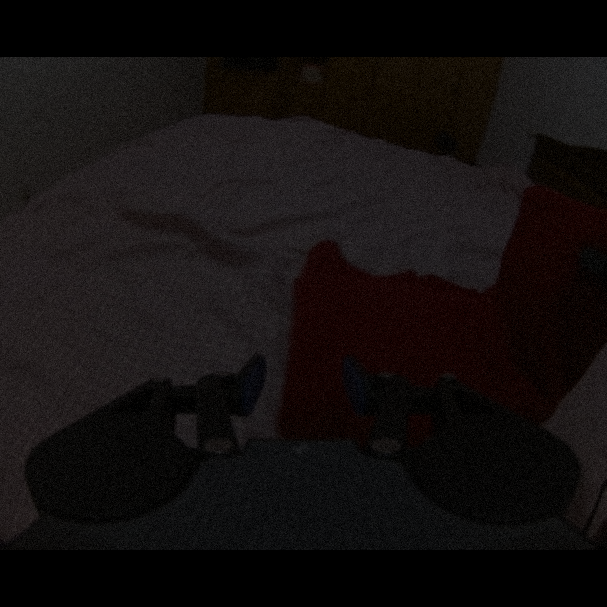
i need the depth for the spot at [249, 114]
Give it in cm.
Approx. 273.9 centimetres

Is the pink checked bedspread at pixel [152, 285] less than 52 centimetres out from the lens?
Yes

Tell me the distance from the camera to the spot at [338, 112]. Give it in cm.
Approx. 217.6 centimetres

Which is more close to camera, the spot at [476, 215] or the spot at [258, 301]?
The spot at [258, 301]

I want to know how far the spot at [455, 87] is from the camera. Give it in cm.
Approx. 180.0 centimetres

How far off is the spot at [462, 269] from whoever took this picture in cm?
Approx. 40.6 centimetres

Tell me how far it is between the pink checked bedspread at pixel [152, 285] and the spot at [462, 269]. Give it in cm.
Approx. 44.3 centimetres

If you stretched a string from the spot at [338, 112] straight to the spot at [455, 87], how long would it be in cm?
Approx. 117.7 centimetres

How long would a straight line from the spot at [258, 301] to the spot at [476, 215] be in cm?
Approx. 62.7 centimetres

